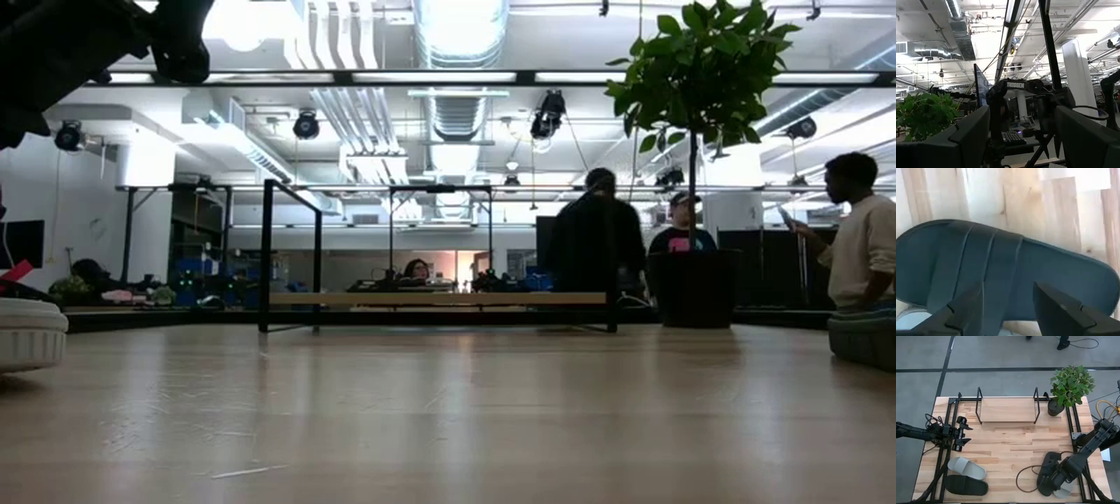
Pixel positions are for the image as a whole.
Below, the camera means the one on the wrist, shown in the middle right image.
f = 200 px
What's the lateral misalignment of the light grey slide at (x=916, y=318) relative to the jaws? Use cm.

10.3 cm left.

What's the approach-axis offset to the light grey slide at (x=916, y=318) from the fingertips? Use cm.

9.7 cm.

